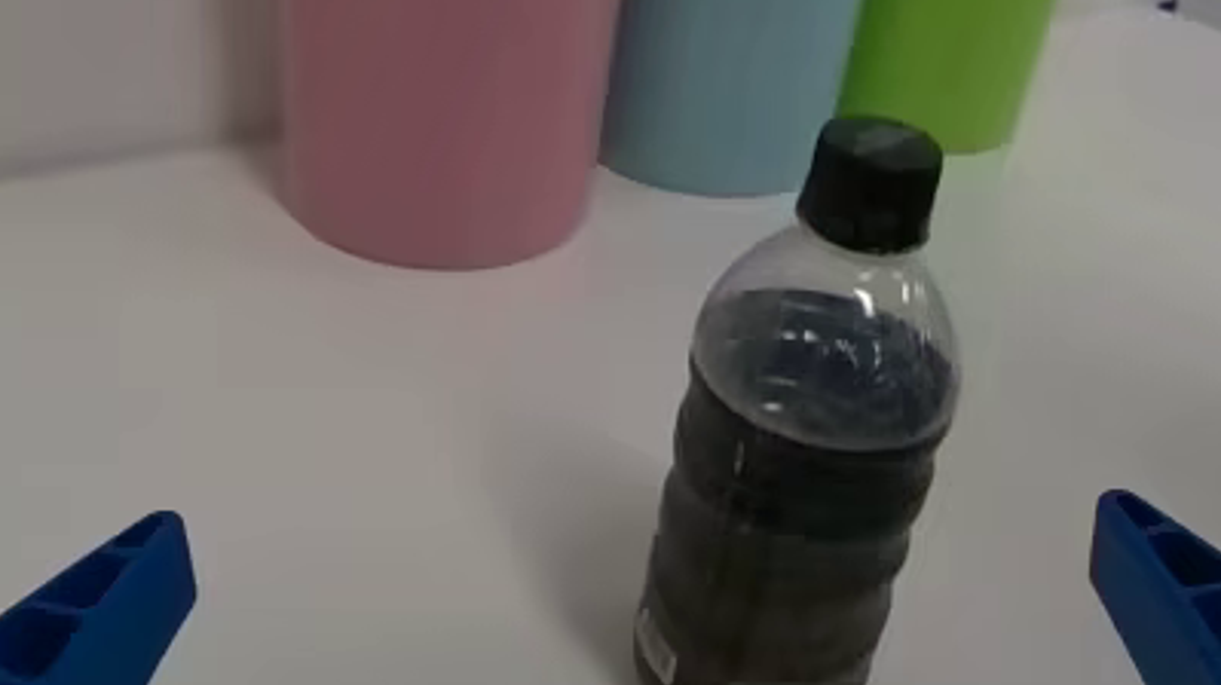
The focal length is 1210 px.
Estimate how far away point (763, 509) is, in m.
0.295
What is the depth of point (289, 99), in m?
0.540
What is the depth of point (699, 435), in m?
0.305
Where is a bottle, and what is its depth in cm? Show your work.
Position in the image: (800, 451)
Opposite edges: (678, 418), (934, 469)
Apparent size = √((934 − 678)² + (469 − 418)²) = 261 px
Real size ≈ 6.5 cm
Depth = focal length × real size ÷ apparent size = 1210 × 6.5 ÷ 261 = 30.1 cm
